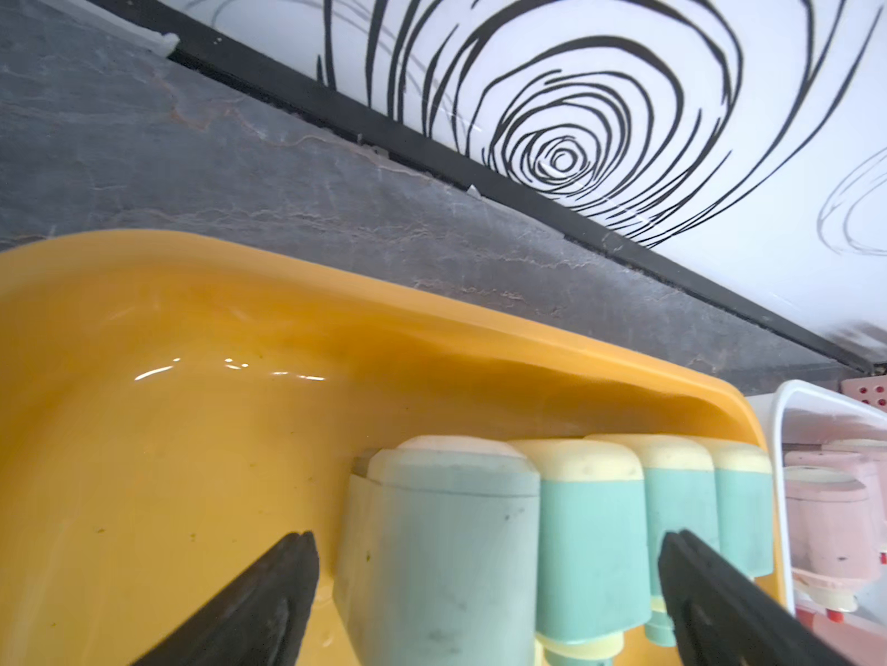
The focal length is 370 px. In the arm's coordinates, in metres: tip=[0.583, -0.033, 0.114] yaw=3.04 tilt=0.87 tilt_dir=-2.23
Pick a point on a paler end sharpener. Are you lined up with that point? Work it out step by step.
Paler end sharpener: pixel (447, 548)
Going straight down, the gripper lands at: (466, 537)
Gap right in the image: about -0.004 m
Gap up in the image: about -0.002 m
Image right, in the arm's axes = (cos(yaw), sin(yaw)) = (cos(3.04), sin(3.04)) = (-0.995, 0.101)
Image up, in the arm's axes = (-sin(yaw), cos(yaw)) = (-0.101, -0.995)
Move = gap right * image right + gap up * image up = -0.004 * (-0.995, 0.101) + (-0.002) * (-0.101, -0.995) = (0.004, 0.002) m
Target = tip + move = (0.583, -0.033) + (0.004, 0.002) = (0.587, -0.031) m
Distance to move = sqrt(0.004^2 + 0.002^2) = 0.004 m
Lined up (within 0.02 m)? 0.004 < 0.02, so yes
